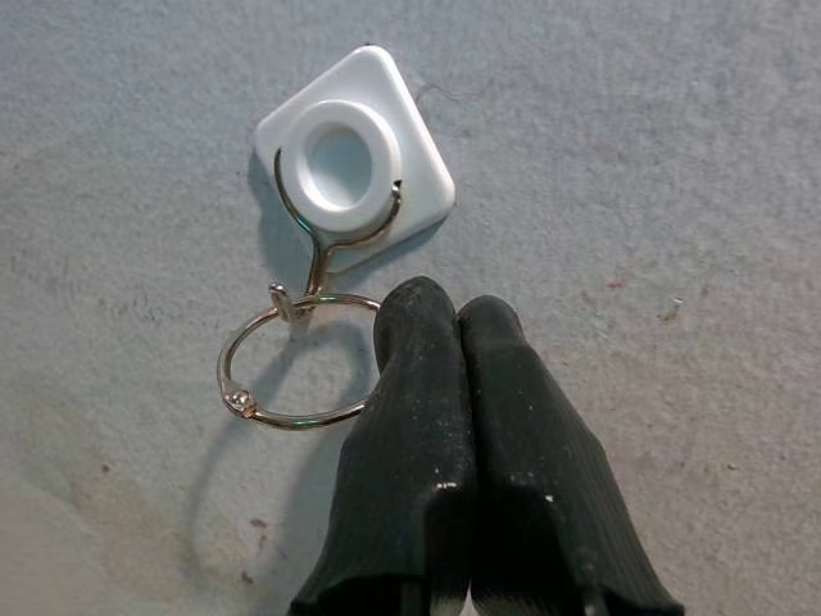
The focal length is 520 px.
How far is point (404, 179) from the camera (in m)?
0.112
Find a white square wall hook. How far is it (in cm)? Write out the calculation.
Location: (352, 135)
Opposite edges: (312, 82), (395, 243)
Span in pixels = √((395 - 312)² + (243 - 82)²) = 181 px
True span ≈ 4.0 cm
Depth = focal length · true span / span in pixels = 520 · 4.0 / 181 = 11.5 cm
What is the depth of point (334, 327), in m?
0.134
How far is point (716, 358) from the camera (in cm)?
10.2
